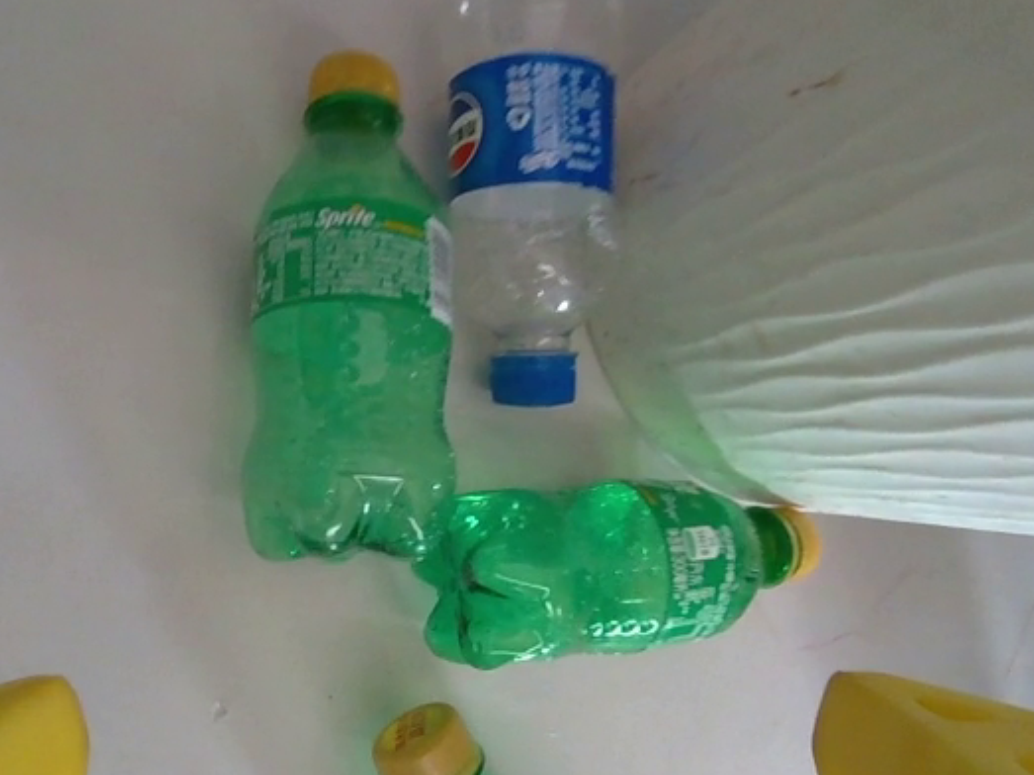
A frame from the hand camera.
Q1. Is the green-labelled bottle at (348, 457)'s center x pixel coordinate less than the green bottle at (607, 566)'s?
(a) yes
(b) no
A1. a

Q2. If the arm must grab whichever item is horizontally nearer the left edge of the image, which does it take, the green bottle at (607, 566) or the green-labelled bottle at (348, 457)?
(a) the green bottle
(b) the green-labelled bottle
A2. b

